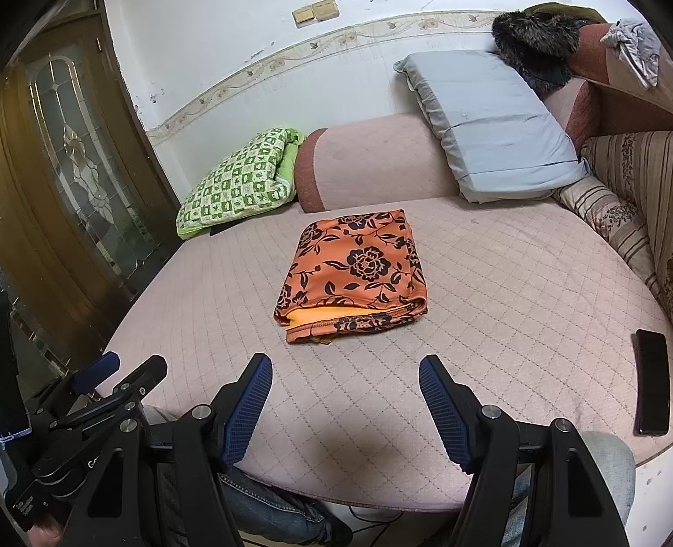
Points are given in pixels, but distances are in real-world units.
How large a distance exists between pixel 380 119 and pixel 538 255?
2.272 ft

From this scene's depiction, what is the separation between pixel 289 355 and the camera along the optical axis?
0.43 metres

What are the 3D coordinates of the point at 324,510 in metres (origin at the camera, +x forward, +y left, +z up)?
(0.507, 0.034, -0.614)

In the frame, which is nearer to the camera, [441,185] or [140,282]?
[441,185]

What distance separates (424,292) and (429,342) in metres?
0.07

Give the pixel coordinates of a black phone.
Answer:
(653,381)

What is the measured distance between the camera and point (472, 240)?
20.77 inches

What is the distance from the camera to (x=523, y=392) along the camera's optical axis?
26.1 centimetres

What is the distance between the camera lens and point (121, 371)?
0.52 meters

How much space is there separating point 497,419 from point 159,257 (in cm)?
158.4

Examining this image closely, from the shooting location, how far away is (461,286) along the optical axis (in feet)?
1.46

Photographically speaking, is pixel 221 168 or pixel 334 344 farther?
pixel 221 168

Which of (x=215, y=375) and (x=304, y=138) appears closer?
(x=215, y=375)

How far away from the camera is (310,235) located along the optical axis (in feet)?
1.81

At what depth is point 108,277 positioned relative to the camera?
3.253 ft

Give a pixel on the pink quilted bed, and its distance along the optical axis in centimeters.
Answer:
[492, 293], 40.6 centimeters

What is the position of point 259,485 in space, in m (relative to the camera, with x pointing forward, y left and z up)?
(0.372, 0.143, -0.388)

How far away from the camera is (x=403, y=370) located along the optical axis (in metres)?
0.35

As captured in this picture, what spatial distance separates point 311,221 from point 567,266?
69.4 centimetres
